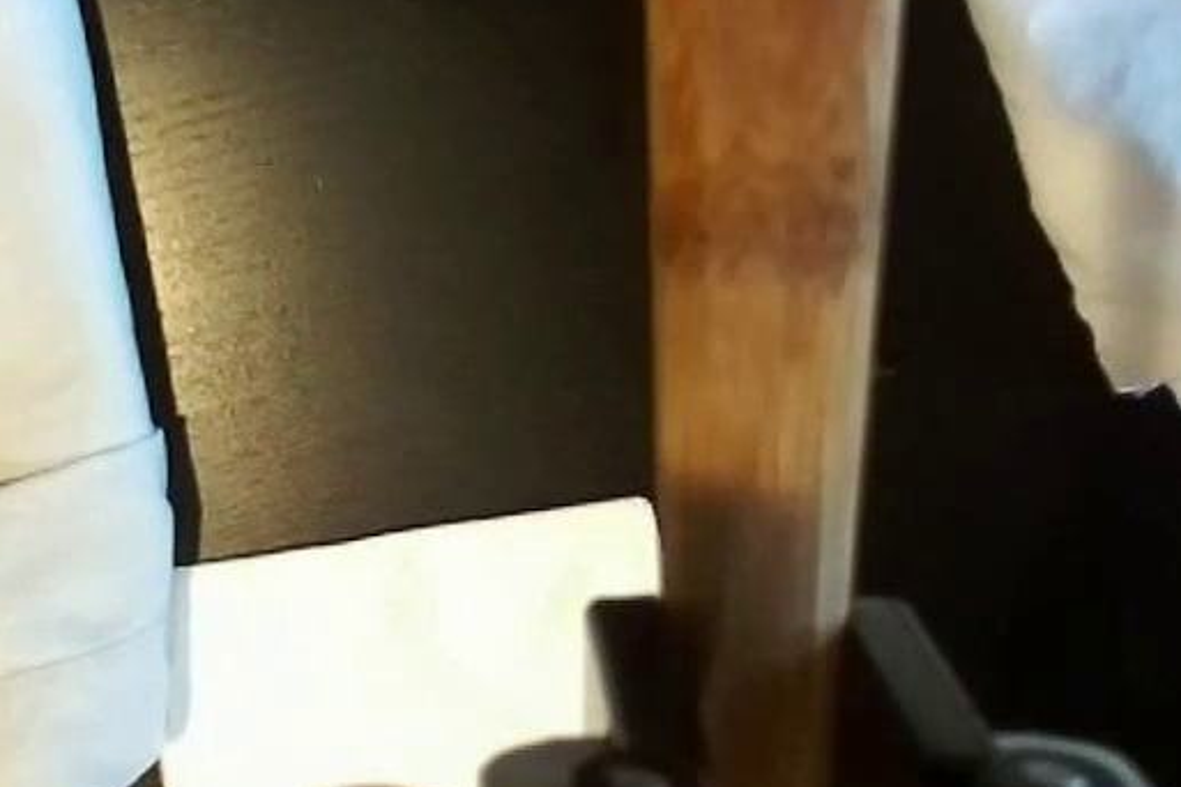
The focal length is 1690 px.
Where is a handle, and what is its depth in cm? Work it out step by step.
Location: (774, 141)
Opposite edges: (653, 296), (878, 294)
Size in pixels = sqrt((878 - 653)**2 + (296 - 294)**2) = 225 px
Actual size ~ 1.9 cm
Distance = focal length * actual size / size in pixels = 1690 * 1.9 / 225 = 14.3 cm
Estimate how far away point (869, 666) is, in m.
0.153
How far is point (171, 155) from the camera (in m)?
0.483
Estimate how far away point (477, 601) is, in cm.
51.2
